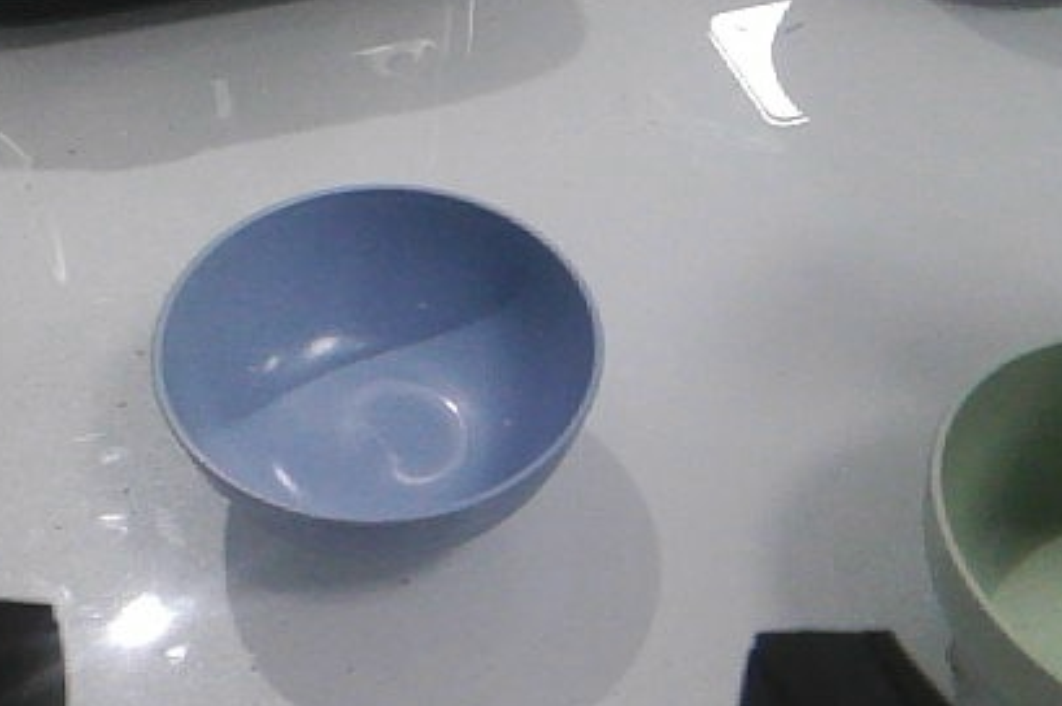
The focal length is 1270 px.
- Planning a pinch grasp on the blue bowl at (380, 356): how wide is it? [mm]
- The real width of the blue bowl at (380, 356) is roughly 131 mm.
